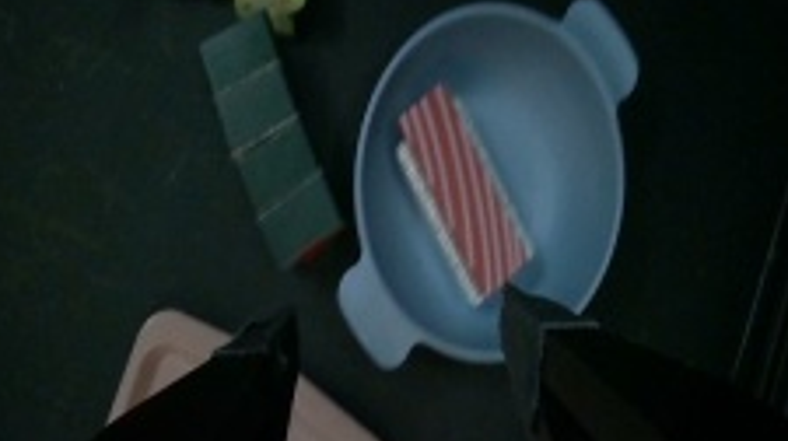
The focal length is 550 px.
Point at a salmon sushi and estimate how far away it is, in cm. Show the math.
Pixel: (464, 187)
Opposite edges: (425, 210), (494, 176)
Apparent span = sqrt((494 - 425)^2 + (210 - 176)^2) = 77 px
Actual span ≈ 3.5 cm
Distance = focal length * actual span / apparent span = 550 * 3.5 / 77 = 25.0 cm
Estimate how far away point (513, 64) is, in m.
0.28
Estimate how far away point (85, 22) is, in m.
0.30
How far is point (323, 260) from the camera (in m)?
0.30
